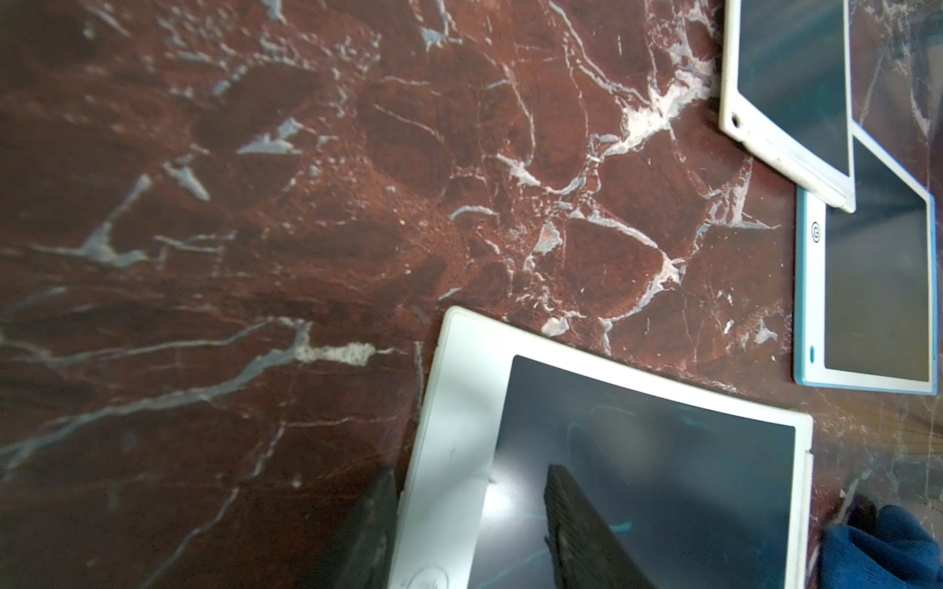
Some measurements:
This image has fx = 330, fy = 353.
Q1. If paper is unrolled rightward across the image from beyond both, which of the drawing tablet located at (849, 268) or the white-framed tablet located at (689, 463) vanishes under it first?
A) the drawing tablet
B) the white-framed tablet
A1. B

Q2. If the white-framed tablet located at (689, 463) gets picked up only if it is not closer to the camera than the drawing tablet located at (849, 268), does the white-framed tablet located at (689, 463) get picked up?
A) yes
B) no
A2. B

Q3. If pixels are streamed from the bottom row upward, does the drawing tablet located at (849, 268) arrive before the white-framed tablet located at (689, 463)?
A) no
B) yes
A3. A

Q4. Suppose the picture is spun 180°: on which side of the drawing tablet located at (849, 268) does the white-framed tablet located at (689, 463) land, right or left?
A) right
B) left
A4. A

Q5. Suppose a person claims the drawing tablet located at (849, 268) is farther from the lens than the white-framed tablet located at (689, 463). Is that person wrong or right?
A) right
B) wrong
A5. A

